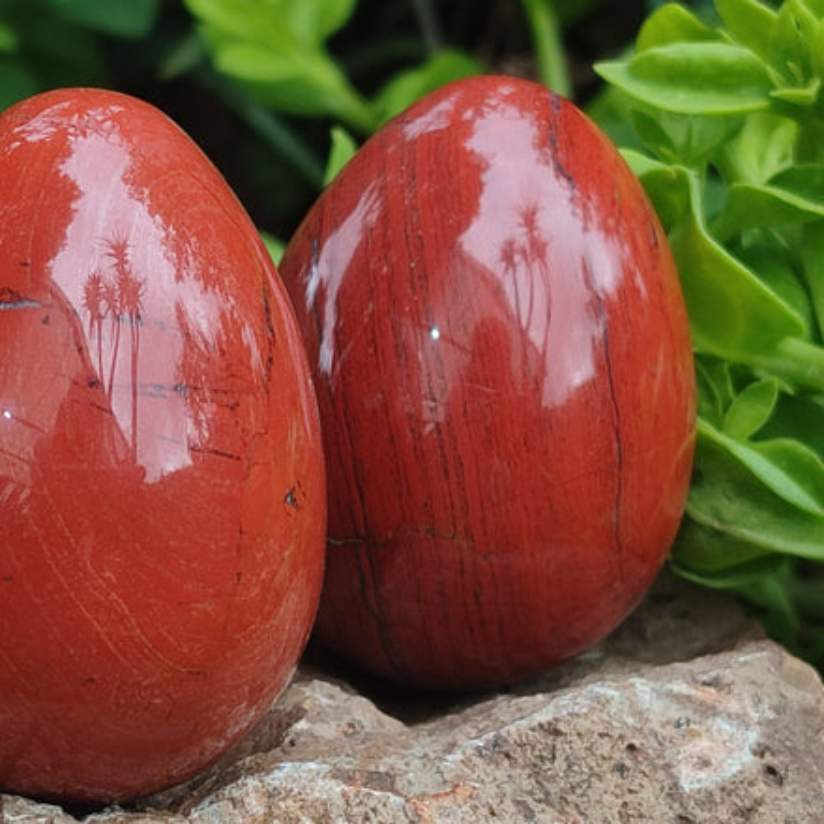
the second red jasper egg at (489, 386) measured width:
0.041 m
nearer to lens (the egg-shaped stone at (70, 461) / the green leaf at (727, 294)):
the egg-shaped stone
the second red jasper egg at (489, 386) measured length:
0.067 m
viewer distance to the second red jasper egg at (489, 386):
0.248 m
